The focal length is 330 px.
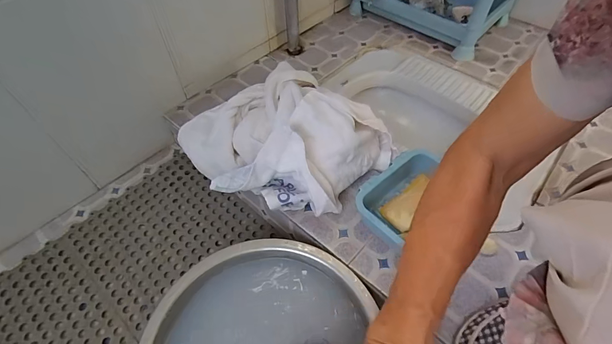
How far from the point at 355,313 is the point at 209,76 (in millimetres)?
588

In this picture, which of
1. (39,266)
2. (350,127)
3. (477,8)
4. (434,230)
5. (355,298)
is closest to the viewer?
(434,230)

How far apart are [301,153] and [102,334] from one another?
1.449ft

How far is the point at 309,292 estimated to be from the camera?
500 mm

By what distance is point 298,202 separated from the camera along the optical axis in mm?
528

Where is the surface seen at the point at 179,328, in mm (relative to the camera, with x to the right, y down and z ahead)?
(-175, 217, 461)

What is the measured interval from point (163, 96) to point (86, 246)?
339 millimetres

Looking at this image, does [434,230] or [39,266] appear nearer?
[434,230]

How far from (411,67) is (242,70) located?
0.42m

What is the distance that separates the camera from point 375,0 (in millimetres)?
878

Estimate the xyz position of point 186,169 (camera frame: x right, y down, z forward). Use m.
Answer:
(-0.267, -0.006, 0.744)

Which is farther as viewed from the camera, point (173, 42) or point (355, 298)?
point (173, 42)

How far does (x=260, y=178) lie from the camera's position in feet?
1.77

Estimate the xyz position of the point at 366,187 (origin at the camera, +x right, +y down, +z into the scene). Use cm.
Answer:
(9.5, 2.4, 52.4)

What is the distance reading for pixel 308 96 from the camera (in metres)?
0.55

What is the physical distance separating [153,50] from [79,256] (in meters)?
0.42

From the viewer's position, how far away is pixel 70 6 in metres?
0.60

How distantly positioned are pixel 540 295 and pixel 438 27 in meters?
0.81

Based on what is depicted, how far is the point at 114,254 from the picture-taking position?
62.8 cm

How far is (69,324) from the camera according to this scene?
0.56 metres

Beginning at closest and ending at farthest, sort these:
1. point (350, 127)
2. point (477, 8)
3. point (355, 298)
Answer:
1. point (355, 298)
2. point (350, 127)
3. point (477, 8)

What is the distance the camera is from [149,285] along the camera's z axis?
0.59m

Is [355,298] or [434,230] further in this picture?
[355,298]
